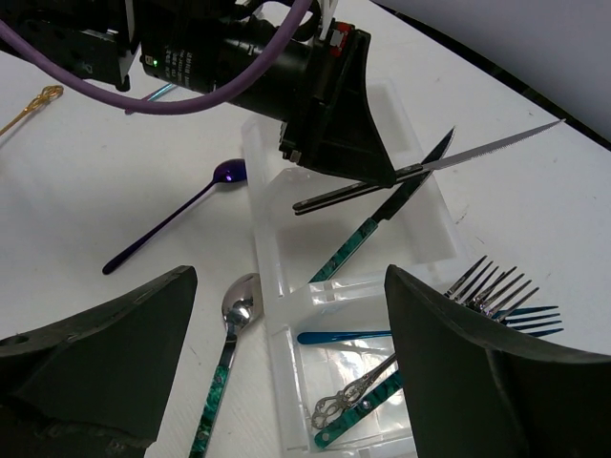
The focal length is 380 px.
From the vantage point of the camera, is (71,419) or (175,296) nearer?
(71,419)

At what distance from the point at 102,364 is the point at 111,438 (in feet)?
0.063

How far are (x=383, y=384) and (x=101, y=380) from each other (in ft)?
0.835

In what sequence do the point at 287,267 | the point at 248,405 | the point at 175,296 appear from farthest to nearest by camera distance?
1. the point at 287,267
2. the point at 248,405
3. the point at 175,296

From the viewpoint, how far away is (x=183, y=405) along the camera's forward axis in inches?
13.08

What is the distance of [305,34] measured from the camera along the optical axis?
24.8 cm

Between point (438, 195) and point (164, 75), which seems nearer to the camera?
point (164, 75)

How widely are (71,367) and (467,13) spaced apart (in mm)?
667

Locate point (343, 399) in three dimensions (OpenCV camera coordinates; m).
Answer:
(0.032, 0.142, 0.321)

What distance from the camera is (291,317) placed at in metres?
0.315

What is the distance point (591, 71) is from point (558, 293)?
0.300m

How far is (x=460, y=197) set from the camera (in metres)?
0.440

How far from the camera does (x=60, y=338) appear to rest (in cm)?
7.7

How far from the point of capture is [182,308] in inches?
5.34

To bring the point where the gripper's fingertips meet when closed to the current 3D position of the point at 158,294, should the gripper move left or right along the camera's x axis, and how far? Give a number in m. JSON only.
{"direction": "left", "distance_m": 0.038}

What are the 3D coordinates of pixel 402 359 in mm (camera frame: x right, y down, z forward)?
(33, 42, 127)

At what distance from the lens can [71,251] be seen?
0.408 m

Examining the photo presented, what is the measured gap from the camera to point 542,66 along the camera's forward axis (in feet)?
1.683

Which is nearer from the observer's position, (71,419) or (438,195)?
(71,419)

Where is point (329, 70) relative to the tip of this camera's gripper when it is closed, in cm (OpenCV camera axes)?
(2.2, -12.4, 9.4)

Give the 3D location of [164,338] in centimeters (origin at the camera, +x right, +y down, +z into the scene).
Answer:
(-4.5, 3.3, 11.8)

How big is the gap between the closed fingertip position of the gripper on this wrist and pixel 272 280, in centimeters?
20.2

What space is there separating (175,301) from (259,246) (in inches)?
9.80

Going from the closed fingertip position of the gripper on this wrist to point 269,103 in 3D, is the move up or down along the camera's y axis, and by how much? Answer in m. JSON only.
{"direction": "up", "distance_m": 0.107}

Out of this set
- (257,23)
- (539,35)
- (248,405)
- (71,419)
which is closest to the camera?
(71,419)

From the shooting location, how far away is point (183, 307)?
0.449 ft

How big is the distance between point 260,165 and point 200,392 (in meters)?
0.236
